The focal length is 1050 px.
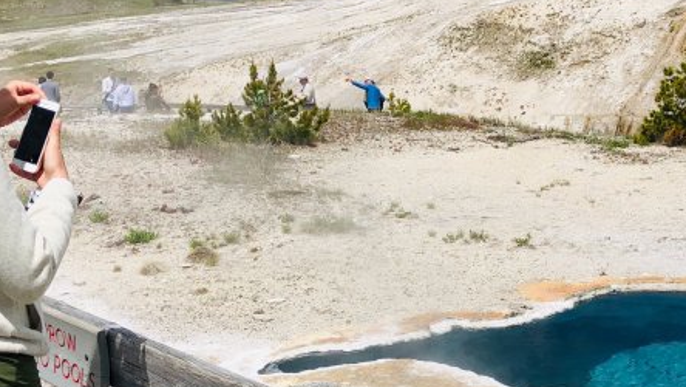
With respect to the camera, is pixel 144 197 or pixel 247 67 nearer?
pixel 144 197

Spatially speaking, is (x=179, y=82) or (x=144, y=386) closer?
(x=144, y=386)

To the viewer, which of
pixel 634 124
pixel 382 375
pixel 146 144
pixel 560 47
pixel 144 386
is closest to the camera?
pixel 144 386

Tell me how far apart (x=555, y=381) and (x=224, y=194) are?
313 inches

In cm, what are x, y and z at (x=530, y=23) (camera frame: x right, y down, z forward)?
(712, -642, 3962)

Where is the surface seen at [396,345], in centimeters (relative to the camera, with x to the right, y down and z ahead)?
(52, 146, 1009)

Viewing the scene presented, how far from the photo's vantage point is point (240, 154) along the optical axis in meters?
19.3

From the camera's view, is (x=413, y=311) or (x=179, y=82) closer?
(x=413, y=311)

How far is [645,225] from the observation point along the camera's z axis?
1442 cm

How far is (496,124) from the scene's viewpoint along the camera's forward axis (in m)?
24.0

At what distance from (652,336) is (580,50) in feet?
87.6

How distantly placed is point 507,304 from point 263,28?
130 feet

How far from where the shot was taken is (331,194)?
16.4 metres

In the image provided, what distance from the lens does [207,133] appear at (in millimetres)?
19881

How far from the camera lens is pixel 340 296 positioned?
11.5m

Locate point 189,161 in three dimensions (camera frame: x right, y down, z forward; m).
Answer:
(-2.61, -0.54, 18.67)

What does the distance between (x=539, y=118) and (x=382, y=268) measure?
69.5 ft

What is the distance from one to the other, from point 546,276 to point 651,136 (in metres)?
10.8

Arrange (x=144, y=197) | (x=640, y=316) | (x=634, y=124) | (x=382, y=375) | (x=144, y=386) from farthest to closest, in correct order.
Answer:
(x=634, y=124), (x=144, y=197), (x=640, y=316), (x=382, y=375), (x=144, y=386)

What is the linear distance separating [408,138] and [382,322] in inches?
435

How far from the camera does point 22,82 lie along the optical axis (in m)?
2.93

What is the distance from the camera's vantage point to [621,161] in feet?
62.4

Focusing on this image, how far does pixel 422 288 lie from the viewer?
1180 cm
